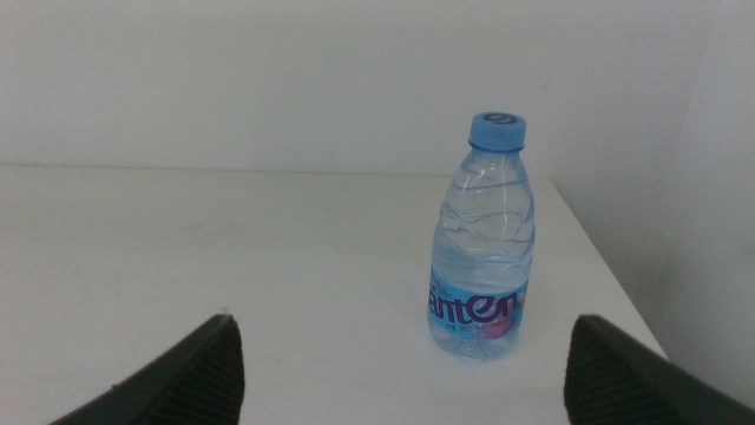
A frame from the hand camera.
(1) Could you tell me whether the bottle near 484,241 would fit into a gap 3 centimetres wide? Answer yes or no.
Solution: no
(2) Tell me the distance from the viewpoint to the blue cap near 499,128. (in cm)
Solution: about 30.5 centimetres
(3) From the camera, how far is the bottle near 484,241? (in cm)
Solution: about 33.0 centimetres
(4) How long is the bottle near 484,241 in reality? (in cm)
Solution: about 16.8 centimetres
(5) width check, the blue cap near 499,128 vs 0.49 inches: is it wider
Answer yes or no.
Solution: yes
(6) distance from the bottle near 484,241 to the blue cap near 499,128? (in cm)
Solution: about 7.1 centimetres
